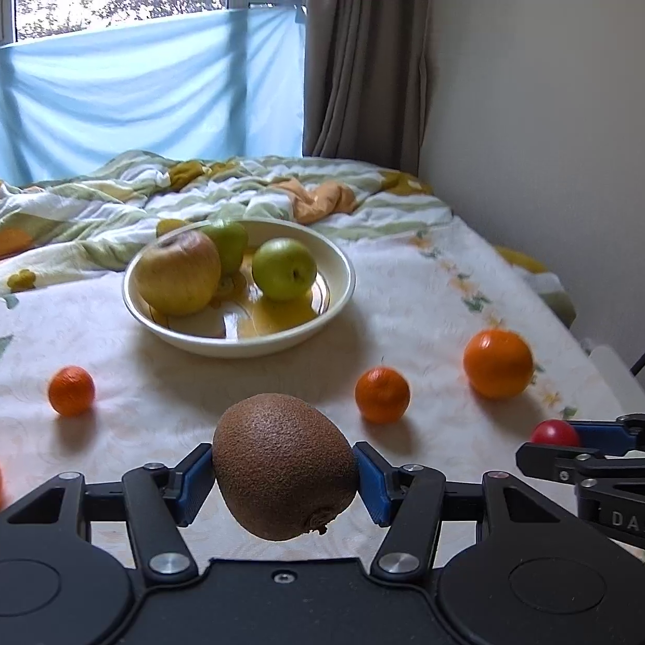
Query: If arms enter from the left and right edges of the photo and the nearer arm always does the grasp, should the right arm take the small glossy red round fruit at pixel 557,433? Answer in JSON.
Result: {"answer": "yes"}
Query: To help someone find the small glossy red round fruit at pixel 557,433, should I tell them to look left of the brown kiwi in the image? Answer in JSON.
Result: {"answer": "no"}
